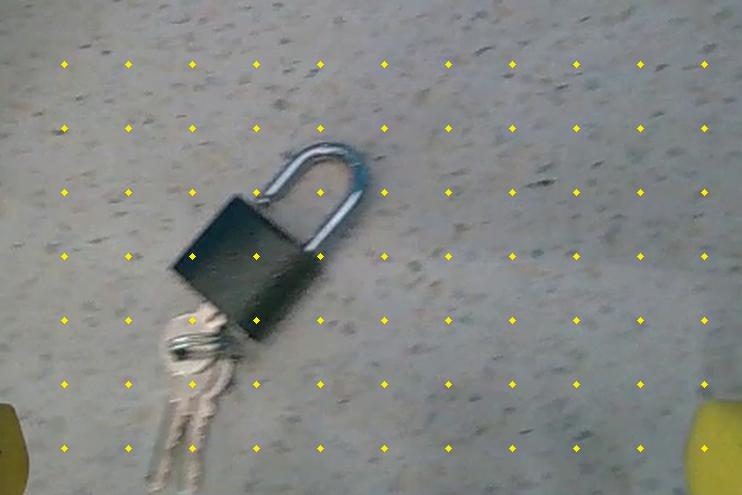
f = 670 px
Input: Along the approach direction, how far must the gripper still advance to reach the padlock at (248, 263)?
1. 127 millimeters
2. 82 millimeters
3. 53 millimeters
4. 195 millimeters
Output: 2. 82 millimeters
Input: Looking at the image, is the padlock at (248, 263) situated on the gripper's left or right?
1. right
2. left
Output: 2. left
